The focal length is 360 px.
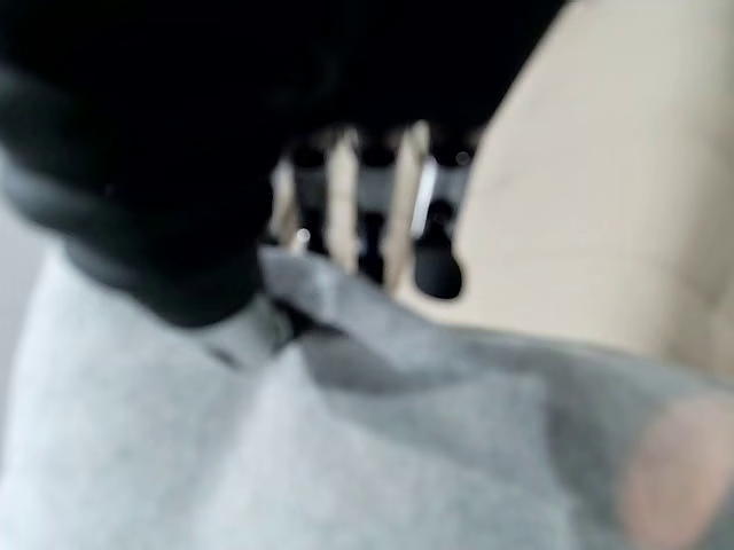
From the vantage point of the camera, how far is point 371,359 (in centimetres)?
9.9

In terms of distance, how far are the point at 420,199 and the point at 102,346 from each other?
0.329 ft

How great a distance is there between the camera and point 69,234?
5.5 cm

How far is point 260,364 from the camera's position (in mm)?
95

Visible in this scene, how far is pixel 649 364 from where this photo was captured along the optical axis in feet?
0.342

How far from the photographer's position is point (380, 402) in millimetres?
93

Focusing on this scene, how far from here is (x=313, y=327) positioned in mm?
101

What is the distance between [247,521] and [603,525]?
0.283ft

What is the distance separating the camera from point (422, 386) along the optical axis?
97 mm

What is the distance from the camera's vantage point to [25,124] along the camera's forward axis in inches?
1.68

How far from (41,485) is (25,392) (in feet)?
0.082

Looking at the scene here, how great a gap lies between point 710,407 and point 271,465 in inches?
4.68

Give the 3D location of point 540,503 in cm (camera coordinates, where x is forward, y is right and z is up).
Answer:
(8.9, 4.7, -5.2)

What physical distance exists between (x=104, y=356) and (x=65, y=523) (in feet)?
0.136

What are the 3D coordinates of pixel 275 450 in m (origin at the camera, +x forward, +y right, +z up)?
(0.091, -0.019, -0.040)

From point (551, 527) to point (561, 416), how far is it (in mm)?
26

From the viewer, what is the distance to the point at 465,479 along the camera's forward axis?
0.295 feet

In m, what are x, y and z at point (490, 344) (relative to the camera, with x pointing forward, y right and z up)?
(0.100, 0.039, -0.014)
